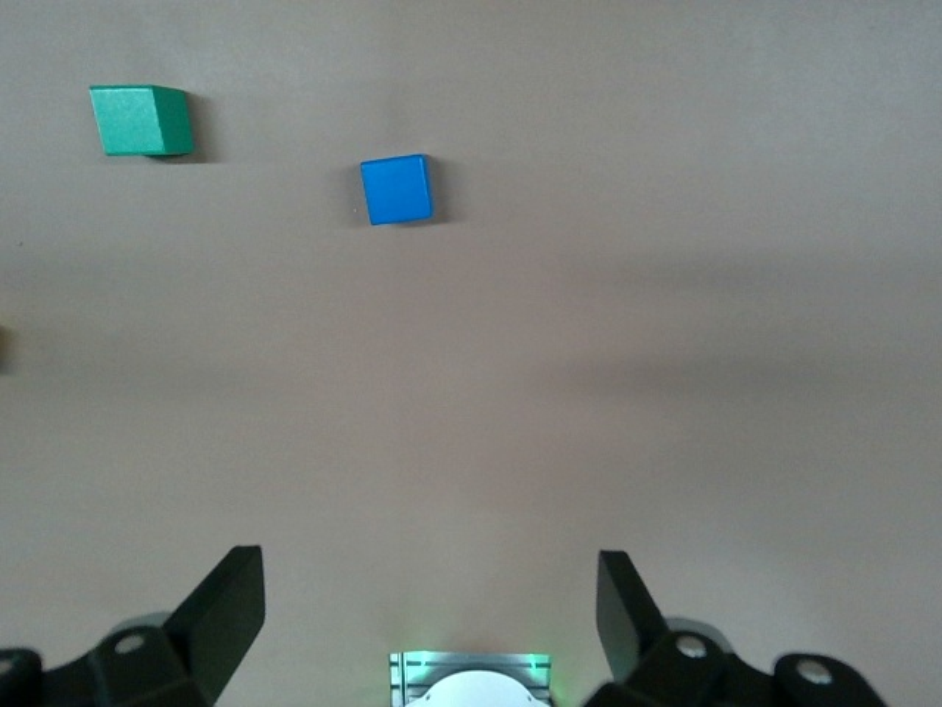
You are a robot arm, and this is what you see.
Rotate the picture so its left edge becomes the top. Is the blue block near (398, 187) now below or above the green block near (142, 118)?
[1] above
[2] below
[2] below
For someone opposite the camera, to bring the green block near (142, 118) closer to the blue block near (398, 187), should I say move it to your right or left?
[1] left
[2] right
[1] left
